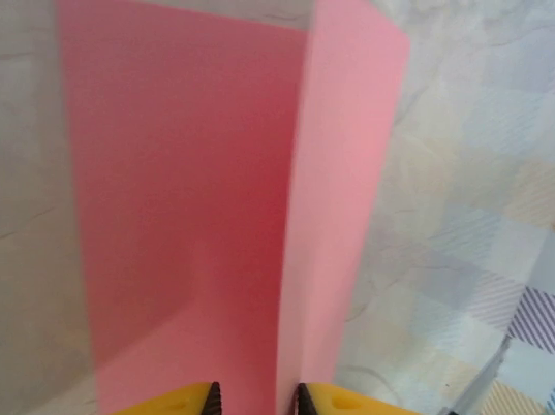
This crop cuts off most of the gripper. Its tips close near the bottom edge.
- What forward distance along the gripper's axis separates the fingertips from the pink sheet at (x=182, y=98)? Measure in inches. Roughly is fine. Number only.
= 1
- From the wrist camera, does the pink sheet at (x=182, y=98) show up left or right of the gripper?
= left
